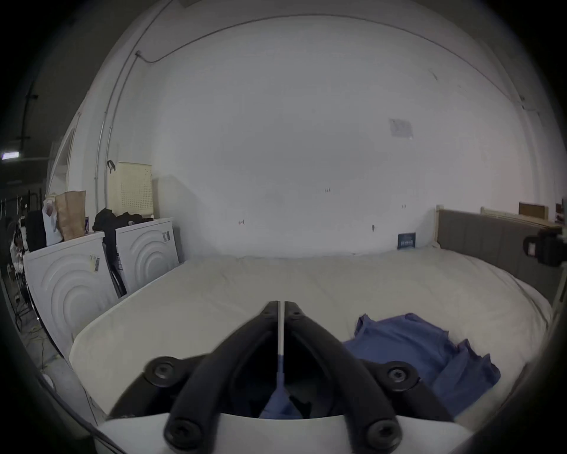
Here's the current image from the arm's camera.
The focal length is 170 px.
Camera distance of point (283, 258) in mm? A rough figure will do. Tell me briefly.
Maybe 1108 mm.
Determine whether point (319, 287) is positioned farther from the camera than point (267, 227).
No.
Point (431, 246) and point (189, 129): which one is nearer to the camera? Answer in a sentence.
That's point (431, 246).
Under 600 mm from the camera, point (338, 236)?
No.
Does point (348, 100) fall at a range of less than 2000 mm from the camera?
Yes.
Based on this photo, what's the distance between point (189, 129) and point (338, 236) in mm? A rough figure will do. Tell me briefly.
Best guess: 1537 mm.
